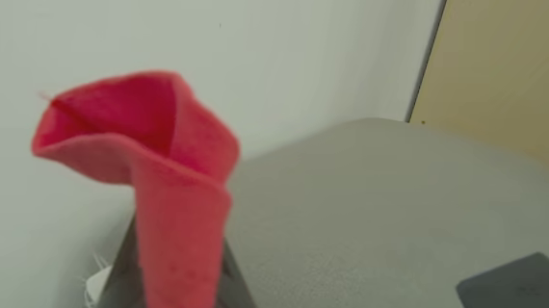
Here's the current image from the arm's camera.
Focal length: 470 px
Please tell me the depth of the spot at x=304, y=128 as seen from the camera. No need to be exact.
1180 millimeters
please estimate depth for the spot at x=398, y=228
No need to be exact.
718 millimeters
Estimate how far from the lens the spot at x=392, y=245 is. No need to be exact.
666 millimeters
